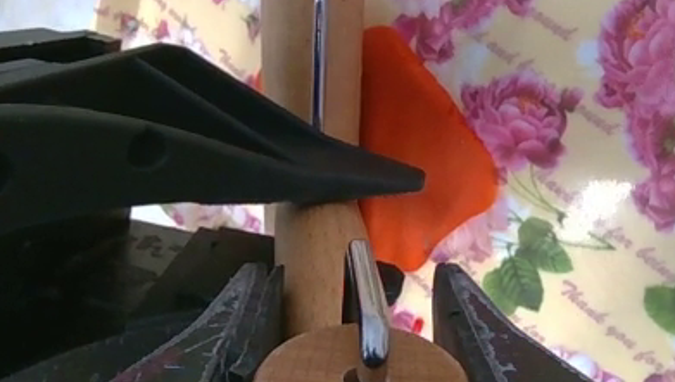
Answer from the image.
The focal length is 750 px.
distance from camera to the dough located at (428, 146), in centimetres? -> 22.8
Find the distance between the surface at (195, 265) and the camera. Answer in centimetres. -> 19.1
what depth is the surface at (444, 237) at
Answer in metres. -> 0.238
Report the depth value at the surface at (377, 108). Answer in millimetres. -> 228
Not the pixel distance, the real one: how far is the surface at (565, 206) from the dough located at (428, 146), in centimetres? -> 4.5
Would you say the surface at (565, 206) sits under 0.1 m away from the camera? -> No
